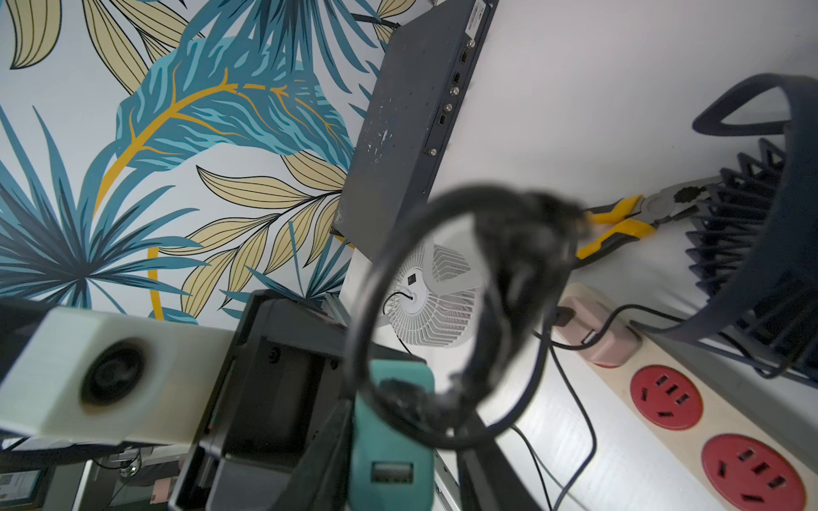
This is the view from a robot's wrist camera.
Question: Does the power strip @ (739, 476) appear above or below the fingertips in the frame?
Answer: Below.

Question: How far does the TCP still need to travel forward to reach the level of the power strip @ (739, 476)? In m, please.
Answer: 0.030 metres.

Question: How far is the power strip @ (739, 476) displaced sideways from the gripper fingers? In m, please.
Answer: Right: 0.189 metres.

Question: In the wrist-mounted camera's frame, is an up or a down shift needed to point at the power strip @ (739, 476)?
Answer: Down.

